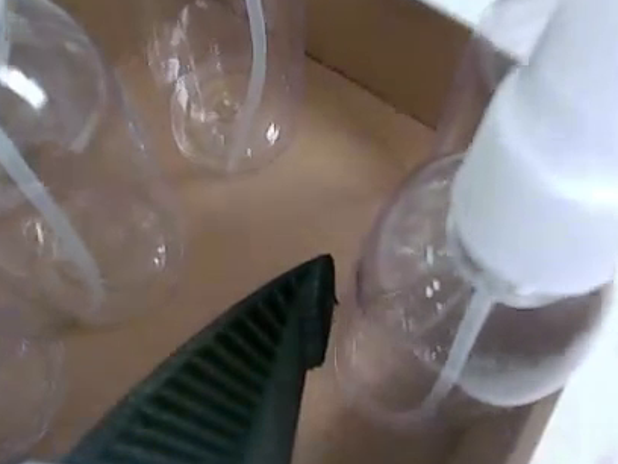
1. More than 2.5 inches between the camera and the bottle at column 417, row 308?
Yep.
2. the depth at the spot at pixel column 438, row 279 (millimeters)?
About 101 millimeters.
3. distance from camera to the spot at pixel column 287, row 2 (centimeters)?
About 15.5 centimeters.
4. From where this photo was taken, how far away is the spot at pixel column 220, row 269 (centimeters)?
About 19.7 centimeters.
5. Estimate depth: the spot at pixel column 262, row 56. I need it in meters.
About 0.166 meters.
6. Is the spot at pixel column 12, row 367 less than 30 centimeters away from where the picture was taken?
Yep.
